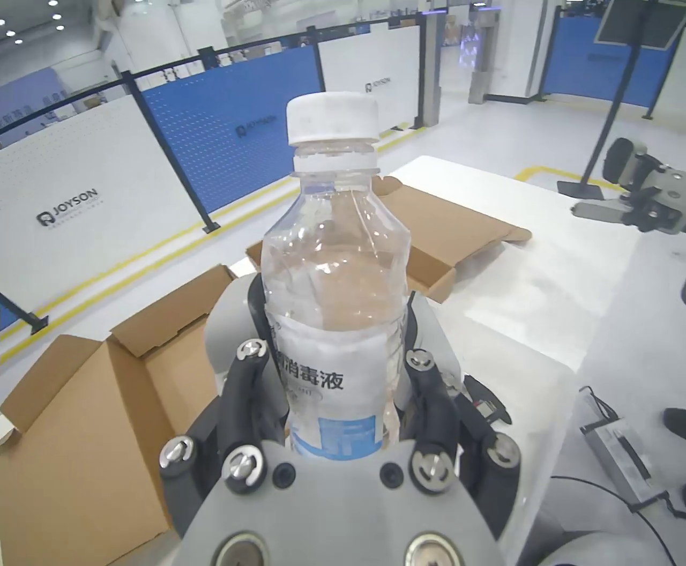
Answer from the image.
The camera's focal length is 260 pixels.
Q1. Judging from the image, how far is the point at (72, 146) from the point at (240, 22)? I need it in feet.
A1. 6.5

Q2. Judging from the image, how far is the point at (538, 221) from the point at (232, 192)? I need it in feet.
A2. 7.9

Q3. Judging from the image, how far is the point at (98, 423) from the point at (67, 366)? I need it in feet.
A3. 0.4

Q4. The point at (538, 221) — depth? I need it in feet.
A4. 1.8

